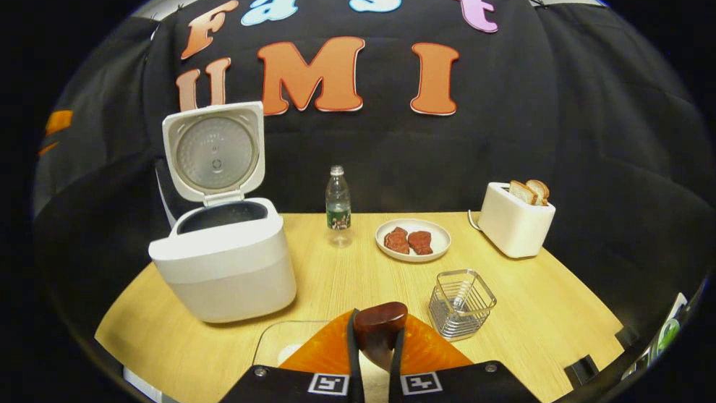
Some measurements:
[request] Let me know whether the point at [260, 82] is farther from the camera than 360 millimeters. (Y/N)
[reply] Y
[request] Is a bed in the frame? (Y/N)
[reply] N
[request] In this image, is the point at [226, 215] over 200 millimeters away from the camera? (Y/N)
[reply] Y
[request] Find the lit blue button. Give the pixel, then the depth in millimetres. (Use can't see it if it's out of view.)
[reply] can't see it
